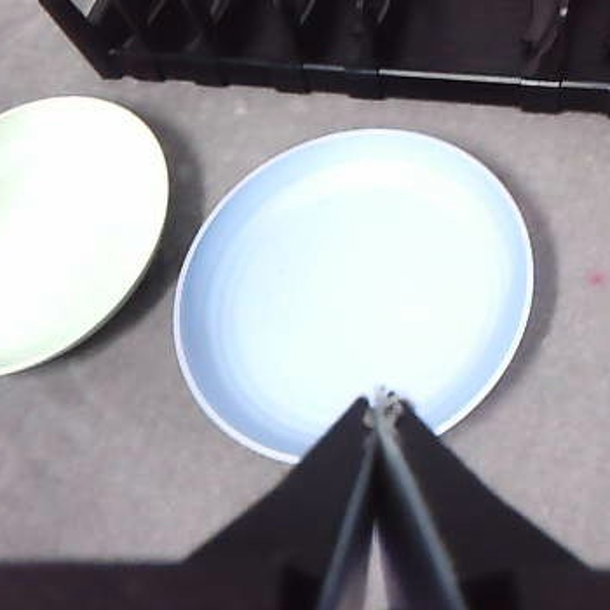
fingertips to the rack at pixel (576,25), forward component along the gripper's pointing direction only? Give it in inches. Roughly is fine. Approx. 16 inches.
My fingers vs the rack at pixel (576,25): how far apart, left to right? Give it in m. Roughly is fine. About 0.12 metres to the right.
